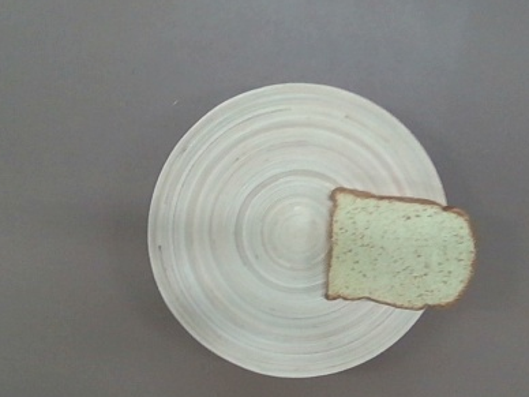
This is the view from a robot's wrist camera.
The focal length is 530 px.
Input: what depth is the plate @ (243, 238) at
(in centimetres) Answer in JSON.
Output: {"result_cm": 55.4}
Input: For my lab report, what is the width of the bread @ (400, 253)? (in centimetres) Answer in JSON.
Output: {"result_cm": 14.1}
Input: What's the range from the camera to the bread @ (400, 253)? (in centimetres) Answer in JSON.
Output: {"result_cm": 51.9}
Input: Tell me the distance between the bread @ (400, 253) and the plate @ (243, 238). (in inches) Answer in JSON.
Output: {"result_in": 6.3}
